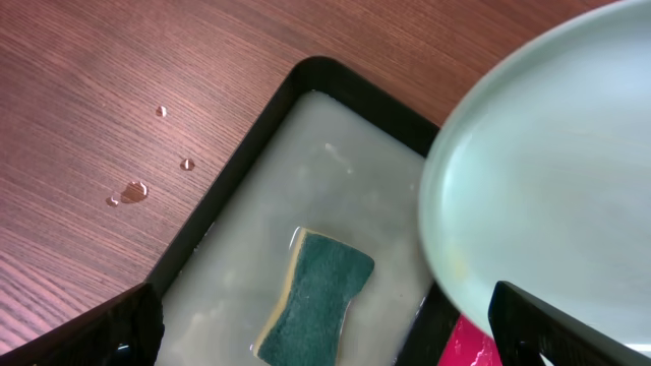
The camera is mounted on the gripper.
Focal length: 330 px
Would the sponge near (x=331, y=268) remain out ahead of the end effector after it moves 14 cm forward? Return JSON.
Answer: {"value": false}
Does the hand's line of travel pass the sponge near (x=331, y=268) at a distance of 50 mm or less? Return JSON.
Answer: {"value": false}
